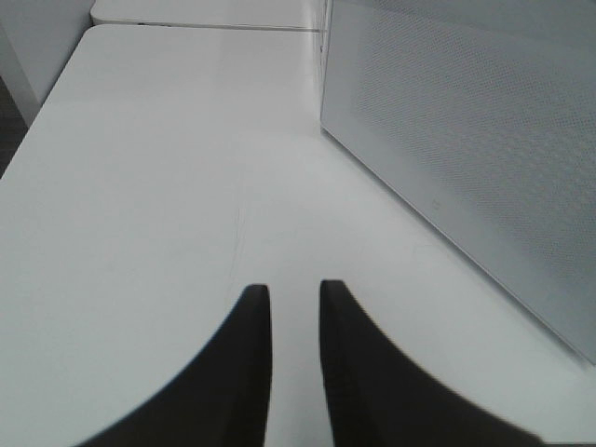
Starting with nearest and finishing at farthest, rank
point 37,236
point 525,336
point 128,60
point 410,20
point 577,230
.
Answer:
point 577,230, point 410,20, point 525,336, point 37,236, point 128,60

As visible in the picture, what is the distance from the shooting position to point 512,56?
30.4 centimetres

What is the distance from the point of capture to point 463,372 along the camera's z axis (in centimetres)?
37.1

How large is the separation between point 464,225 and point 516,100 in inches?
5.26

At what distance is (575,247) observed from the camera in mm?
325

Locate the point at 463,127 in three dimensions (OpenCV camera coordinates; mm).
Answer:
(132, -60, 364)

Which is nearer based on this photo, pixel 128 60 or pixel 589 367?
pixel 589 367

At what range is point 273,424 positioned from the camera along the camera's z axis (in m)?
0.34

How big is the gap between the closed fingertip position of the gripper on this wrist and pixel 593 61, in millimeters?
247

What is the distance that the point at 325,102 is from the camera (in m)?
0.52

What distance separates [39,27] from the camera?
1.869 ft

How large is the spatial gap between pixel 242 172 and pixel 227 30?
301 mm

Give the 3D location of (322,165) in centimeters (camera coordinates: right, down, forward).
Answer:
(3.0, -4.3, 51.8)

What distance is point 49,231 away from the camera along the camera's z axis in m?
0.45

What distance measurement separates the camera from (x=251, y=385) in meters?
0.08

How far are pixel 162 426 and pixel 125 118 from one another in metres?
0.55

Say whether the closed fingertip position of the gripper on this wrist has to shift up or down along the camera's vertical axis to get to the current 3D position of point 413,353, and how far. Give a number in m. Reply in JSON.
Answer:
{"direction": "down", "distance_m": 0.092}

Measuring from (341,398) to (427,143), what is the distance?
1.143 feet

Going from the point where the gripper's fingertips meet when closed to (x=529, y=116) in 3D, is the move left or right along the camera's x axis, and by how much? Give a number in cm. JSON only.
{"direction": "right", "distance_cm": 15.7}

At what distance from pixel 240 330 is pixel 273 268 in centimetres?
33.8

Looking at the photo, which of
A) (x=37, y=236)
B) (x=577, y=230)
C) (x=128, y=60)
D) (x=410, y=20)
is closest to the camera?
(x=577, y=230)

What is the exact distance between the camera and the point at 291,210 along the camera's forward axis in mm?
474

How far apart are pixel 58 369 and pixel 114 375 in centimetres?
4.5

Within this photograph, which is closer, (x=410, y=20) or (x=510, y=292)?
(x=410, y=20)

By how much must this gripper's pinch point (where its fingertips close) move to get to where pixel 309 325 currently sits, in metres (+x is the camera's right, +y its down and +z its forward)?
(0.012, 0.073, 0.272)

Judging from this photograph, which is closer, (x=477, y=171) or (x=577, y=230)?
(x=577, y=230)

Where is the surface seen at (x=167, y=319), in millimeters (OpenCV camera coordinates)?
(-110, 99, 393)
